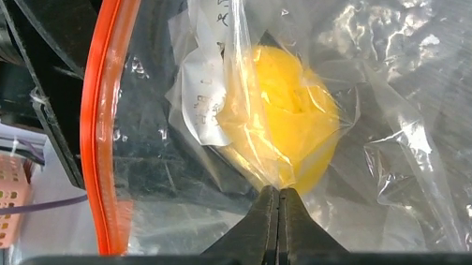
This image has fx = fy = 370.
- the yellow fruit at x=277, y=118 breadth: 2 inches
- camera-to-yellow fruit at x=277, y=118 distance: 6 inches
